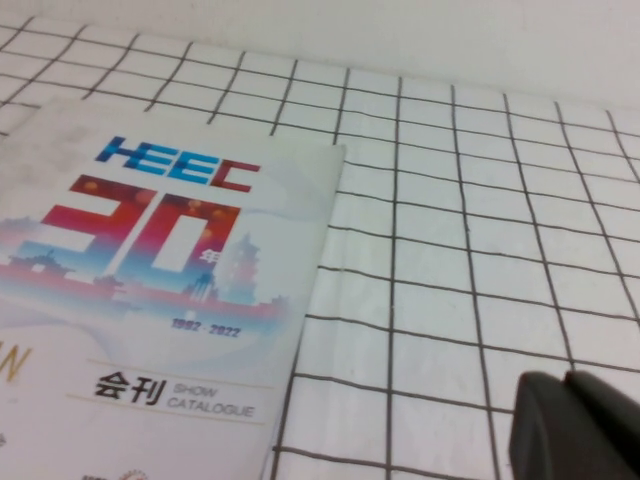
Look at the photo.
Which is closer to where the photo was taken from, the spot at pixel [150, 150] or the spot at pixel [201, 359]?
Answer:
The spot at pixel [201, 359]
What distance separates the spot at pixel [322, 261] from the camera?
Answer:
351 mm
the depth at the spot at pixel [122, 360]?
Answer:
274 mm
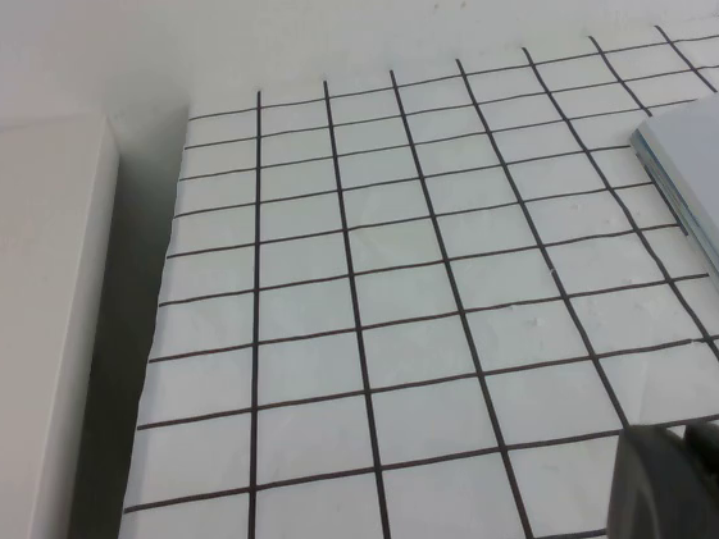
Which is closer to where the photo was taken from, the spot at pixel [451, 100] or the spot at pixel [479, 200]?
Answer:
The spot at pixel [479, 200]
What distance separates the spot at pixel [319, 96] from the camera?
Answer:
598 mm
the depth at the spot at pixel [192, 183]?
Answer:
521 mm
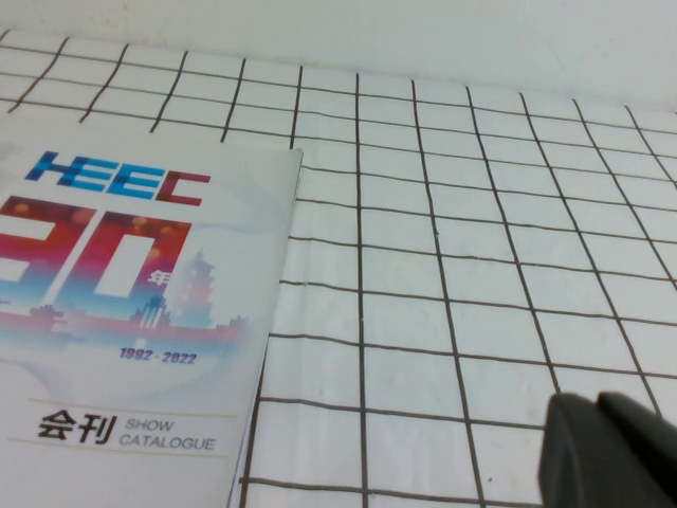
Which is closer to where the photo was taken from, the spot at pixel [671, 143] or the spot at pixel [104, 429]?
Answer:
The spot at pixel [104, 429]
What distance separates the spot at pixel [187, 225] from the camera?
Answer:
359 mm
the depth at the spot at pixel [652, 316]?
Answer:
363 mm
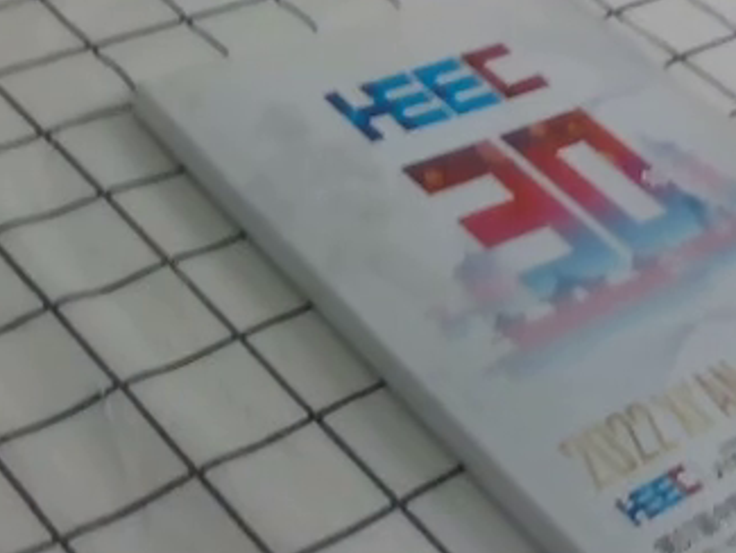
What distance separates the spot at pixel [322, 259] from the camera?
Answer:
508 mm
the depth at the spot at pixel [395, 400]?
Answer:
475 mm
